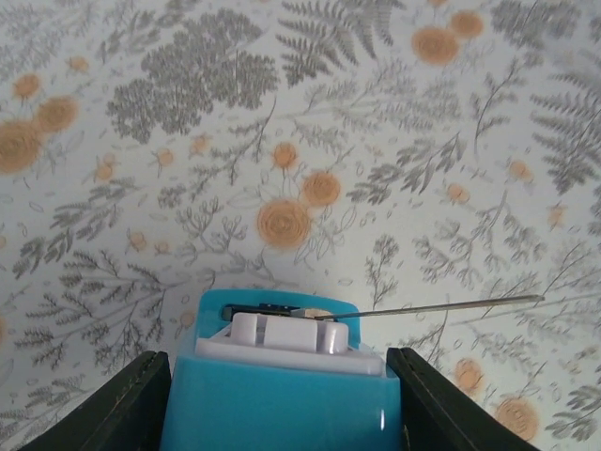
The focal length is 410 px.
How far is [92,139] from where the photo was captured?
1.007 ft

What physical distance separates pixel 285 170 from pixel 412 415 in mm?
251

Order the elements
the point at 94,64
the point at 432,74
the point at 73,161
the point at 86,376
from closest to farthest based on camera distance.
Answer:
1. the point at 86,376
2. the point at 73,161
3. the point at 94,64
4. the point at 432,74

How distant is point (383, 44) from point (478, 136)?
0.375ft

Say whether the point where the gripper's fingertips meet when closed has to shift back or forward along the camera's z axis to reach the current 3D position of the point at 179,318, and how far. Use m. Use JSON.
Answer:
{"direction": "forward", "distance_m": 0.178}

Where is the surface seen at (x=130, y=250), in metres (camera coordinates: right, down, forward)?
(-0.123, 0.018, 0.283)

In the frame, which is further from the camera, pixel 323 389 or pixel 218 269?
pixel 218 269

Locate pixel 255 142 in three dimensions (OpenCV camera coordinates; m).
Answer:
(-0.036, -0.066, 0.320)

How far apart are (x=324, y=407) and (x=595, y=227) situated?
0.33 meters

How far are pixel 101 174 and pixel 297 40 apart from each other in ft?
0.66

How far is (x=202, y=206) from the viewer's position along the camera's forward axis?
0.30 metres

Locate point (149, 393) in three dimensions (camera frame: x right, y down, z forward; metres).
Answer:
(-0.030, 0.034, 0.079)

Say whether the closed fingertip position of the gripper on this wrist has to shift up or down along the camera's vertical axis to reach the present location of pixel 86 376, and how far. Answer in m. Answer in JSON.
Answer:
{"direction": "down", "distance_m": 0.065}

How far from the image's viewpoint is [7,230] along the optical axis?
278 mm

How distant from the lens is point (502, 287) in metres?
0.30

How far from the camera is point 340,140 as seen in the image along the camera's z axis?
1.076 feet

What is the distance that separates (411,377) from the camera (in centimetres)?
8.0

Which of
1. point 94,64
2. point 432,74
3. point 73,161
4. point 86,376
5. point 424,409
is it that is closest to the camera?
point 424,409

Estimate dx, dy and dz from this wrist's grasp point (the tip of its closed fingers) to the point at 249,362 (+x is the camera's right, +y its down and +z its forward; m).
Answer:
(-0.005, -0.007, -0.014)

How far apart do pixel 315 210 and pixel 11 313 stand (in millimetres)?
225

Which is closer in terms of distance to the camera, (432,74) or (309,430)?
(309,430)

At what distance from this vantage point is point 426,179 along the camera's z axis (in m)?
0.32

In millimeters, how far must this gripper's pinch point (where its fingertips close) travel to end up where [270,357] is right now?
15

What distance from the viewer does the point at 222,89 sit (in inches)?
13.07

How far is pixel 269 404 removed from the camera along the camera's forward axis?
0.08m

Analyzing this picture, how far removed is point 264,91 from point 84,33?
0.17 m

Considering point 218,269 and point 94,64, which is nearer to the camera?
point 218,269
